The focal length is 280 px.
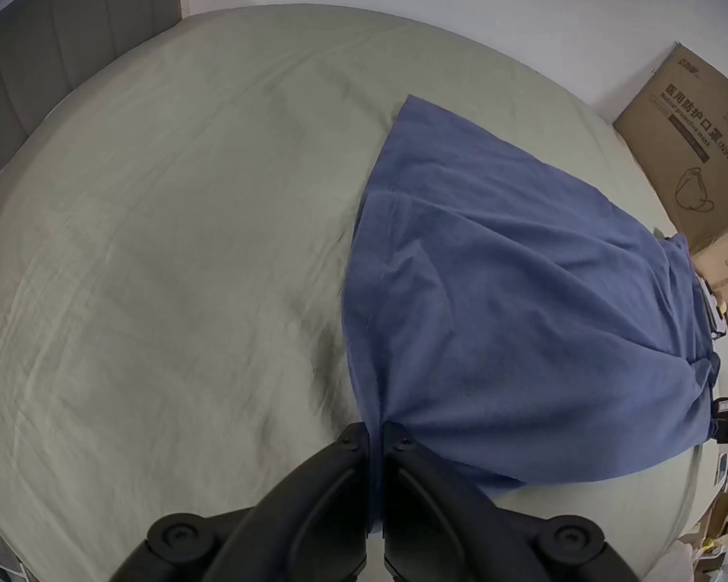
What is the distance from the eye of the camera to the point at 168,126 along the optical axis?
0.19 metres

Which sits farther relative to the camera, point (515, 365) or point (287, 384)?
point (515, 365)

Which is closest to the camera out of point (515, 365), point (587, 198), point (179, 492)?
point (179, 492)

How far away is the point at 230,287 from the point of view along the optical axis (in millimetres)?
141

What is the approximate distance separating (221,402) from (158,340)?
0.166 ft

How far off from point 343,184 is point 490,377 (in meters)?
0.16

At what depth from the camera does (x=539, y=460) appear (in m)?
0.15

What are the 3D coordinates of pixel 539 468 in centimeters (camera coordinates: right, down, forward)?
(12.6, 12.7, 14.4)

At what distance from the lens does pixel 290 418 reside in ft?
0.40

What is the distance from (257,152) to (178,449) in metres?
0.20

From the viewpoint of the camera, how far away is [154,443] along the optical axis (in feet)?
0.33

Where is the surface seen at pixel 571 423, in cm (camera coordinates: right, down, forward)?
(16.2, 10.2, 15.7)

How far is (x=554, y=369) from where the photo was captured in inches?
6.46

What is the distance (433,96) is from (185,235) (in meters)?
0.30

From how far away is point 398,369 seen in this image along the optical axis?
0.481 ft

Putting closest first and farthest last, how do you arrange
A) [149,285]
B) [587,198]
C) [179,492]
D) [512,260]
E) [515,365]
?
[179,492] < [149,285] < [515,365] < [512,260] < [587,198]

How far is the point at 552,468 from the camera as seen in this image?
144 millimetres

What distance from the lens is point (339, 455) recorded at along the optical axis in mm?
80

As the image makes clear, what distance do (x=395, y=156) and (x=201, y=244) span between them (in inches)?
6.21

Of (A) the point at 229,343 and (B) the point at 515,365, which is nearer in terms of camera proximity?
(A) the point at 229,343

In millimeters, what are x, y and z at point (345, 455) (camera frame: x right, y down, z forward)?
(-7, 54, 80)

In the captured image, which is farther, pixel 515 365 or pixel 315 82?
pixel 315 82

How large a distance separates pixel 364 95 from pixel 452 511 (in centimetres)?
32.6
